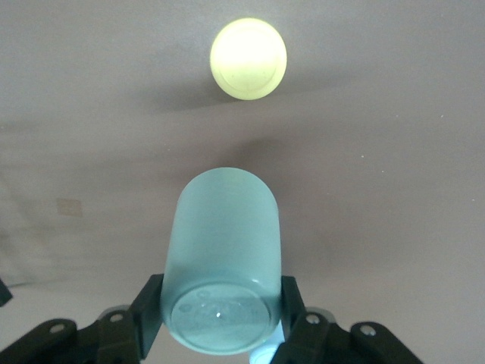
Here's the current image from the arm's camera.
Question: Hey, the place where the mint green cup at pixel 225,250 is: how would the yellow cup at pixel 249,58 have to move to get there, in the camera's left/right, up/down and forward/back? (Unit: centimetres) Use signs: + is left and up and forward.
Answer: [+1.2, -12.0, -7.8]

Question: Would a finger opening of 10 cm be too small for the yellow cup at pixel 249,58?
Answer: No

